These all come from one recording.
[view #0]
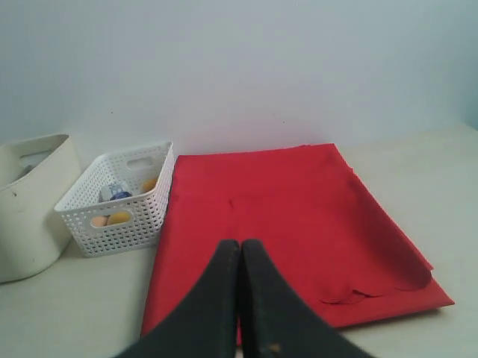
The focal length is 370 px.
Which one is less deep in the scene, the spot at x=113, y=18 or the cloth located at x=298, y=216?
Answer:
cloth located at x=298, y=216
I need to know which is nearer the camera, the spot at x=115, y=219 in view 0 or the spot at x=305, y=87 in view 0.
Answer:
spot at x=115, y=219 in view 0
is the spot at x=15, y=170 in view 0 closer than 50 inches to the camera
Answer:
Yes.
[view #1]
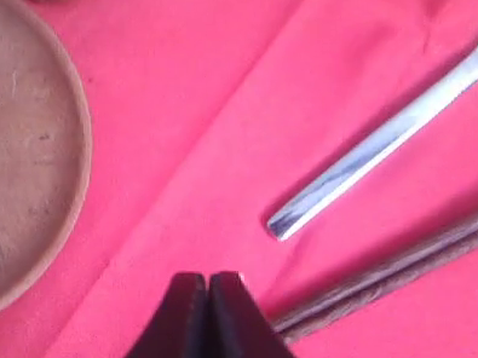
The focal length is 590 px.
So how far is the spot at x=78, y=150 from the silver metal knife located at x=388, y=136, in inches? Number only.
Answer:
4.8
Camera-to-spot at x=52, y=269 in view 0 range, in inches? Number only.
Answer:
21.0
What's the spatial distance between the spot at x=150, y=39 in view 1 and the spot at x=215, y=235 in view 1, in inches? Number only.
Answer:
3.4
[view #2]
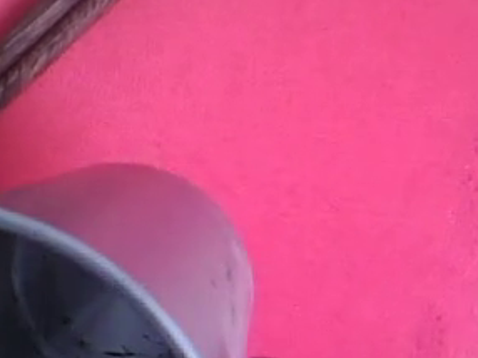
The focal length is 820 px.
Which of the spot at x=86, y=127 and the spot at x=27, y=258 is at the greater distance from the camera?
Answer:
spot at x=86, y=127
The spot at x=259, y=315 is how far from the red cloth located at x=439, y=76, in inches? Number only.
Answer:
3.2
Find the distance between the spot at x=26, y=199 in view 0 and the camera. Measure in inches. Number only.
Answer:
19.6
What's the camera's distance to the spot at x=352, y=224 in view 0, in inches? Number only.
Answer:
18.8
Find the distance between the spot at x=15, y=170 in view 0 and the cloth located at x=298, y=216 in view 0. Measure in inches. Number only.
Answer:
21.0
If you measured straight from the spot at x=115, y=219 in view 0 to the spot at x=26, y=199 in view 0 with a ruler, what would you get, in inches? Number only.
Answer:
4.6
